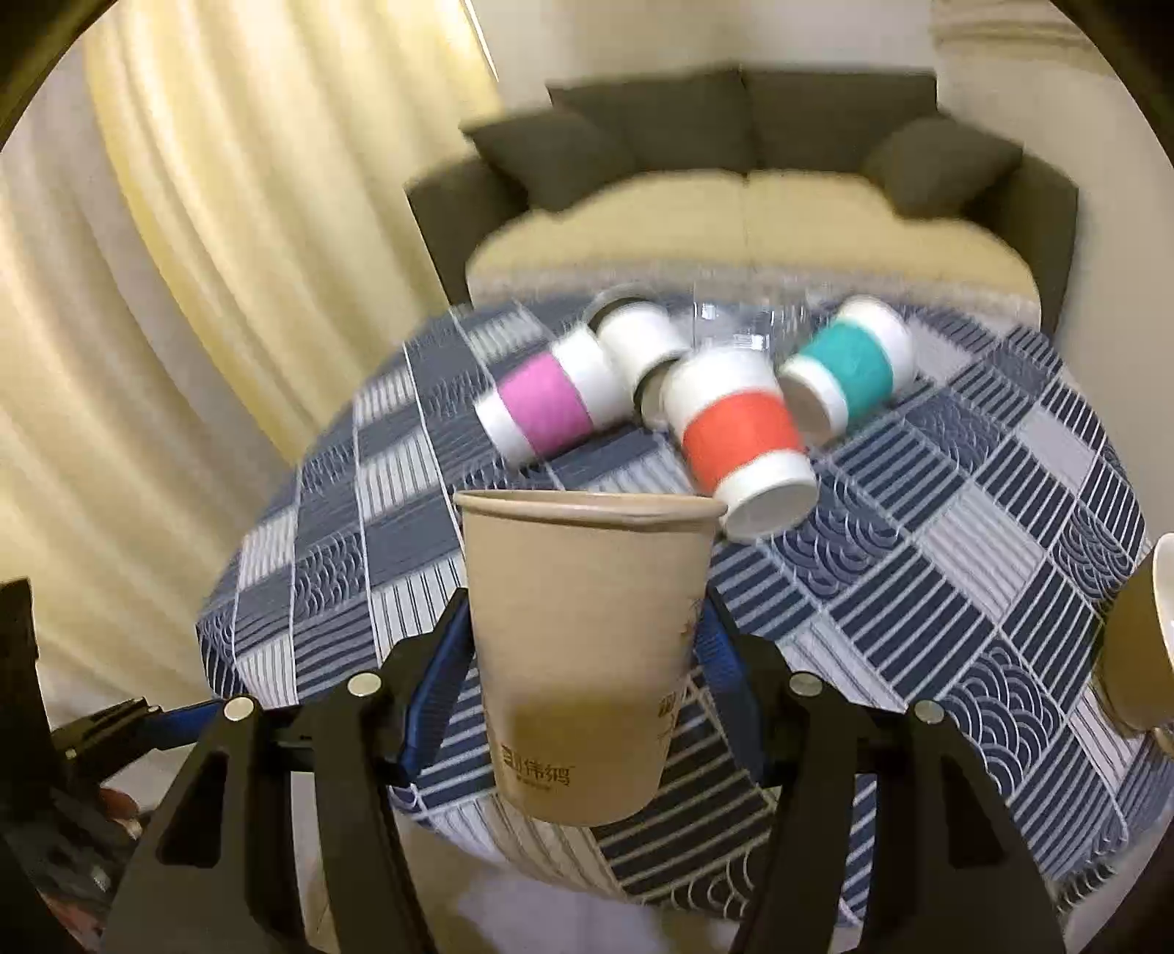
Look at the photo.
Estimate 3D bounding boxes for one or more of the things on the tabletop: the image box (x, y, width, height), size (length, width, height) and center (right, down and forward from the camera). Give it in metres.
1. white red paper cup: [663, 346, 156, 196]; [0.087, 0.062, 0.068]; [0.082, -0.015, 0.237] m

